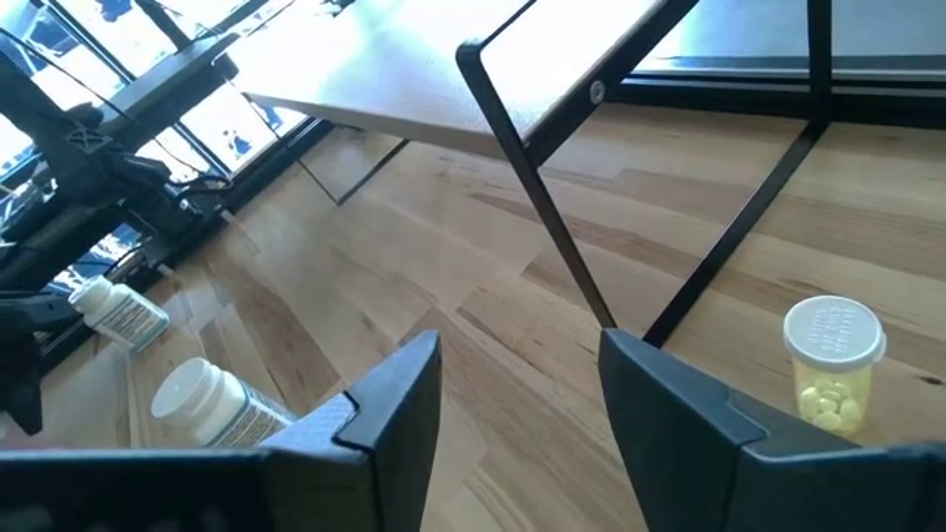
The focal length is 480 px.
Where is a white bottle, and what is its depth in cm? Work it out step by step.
Location: (126, 318)
Endpoints: (80, 288), (156, 336)
Apparent size = sqrt((156 - 80)^2 + (336 - 288)^2) = 90 px
Actual size ≈ 9.4 cm
Depth = focal length * actual size / apparent size = 480 * 9.4 / 90 = 50.1 cm
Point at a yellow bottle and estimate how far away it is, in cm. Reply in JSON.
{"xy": [832, 330], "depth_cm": 16.0}
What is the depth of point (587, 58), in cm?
16.5
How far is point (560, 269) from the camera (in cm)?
32.2
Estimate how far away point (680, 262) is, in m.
0.283
